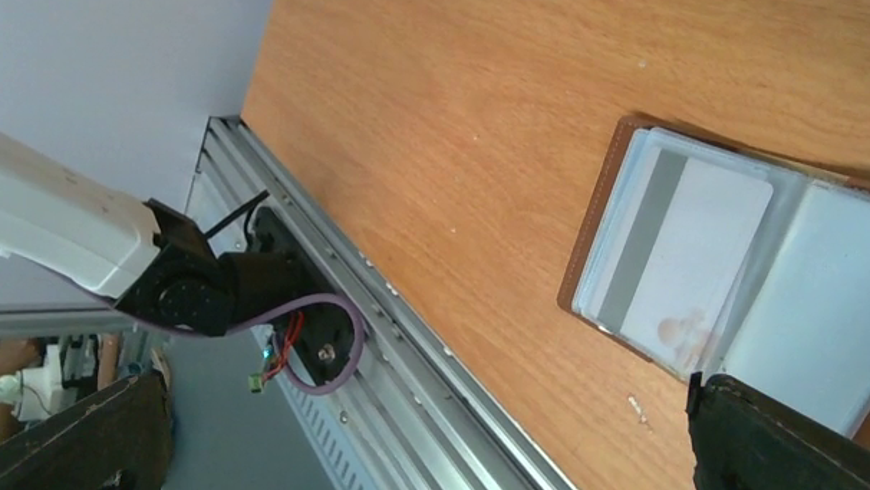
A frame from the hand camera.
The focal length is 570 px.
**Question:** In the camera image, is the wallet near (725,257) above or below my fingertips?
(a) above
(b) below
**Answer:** (a)

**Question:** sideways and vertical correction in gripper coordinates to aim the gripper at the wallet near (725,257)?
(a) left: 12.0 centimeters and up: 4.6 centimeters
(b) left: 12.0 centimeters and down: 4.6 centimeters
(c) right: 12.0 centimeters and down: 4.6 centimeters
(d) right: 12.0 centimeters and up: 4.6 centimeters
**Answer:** (c)

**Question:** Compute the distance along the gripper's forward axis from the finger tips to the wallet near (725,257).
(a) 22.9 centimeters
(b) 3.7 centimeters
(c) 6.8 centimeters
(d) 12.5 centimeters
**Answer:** (d)

